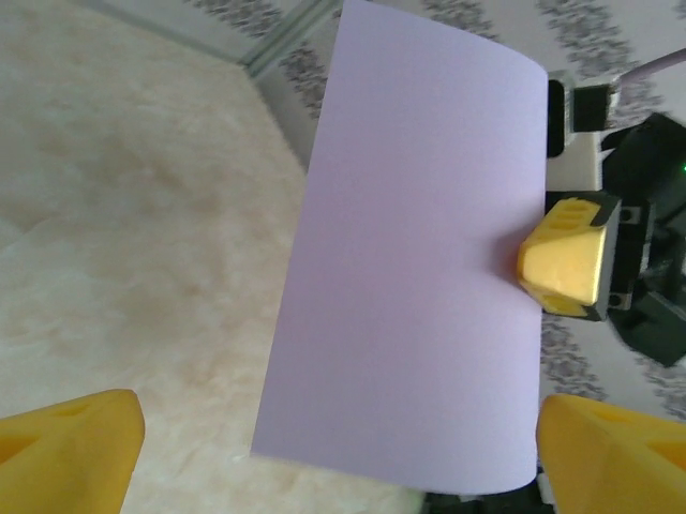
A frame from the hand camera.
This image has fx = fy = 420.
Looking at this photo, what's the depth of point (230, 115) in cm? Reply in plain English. 62.3cm from the camera.
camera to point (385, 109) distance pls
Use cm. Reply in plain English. It's roughly 15.4cm from the lens.
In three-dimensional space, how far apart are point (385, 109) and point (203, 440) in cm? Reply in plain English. 28.6cm or so.
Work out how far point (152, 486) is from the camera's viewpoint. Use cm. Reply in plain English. It's about 27.7cm away.
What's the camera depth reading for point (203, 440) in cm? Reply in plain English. It's roughly 32.5cm from the lens.
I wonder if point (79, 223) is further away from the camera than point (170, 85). Nope.
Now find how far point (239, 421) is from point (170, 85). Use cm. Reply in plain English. Best guess: 41.8cm.
